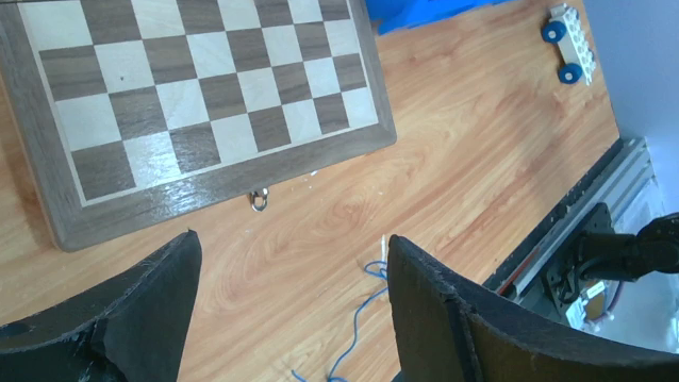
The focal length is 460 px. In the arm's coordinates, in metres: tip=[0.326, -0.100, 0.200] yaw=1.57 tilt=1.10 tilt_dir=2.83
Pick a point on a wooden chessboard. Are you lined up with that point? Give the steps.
Wooden chessboard: pixel (186, 59)
Going straight down, the gripper lands at: (144, 242)
Error right in the image ≈ 0.015 m
Error up in the image ≈ 0.124 m
Image right, in the arm's axes = (cos(yaw), sin(yaw)) = (cos(1.57), sin(1.57)) = (0.001, 1.000)
Image up, in the arm's axes = (-sin(yaw), cos(yaw)) = (-1.000, 0.001)
Move = error right × image right + error up × image up = 0.015 × (0.001, 1.000) + 0.124 × (-1.000, 0.001) = (-0.124, 0.015) m
Goal = tip + move = (0.326, -0.100) + (-0.124, 0.015) = (0.202, -0.085) m
Distance to move = √((-0.124)² + 0.015²) = 0.125 m
Lined up (within 0.02 m)? 0.125 ≥ 0.02, so no
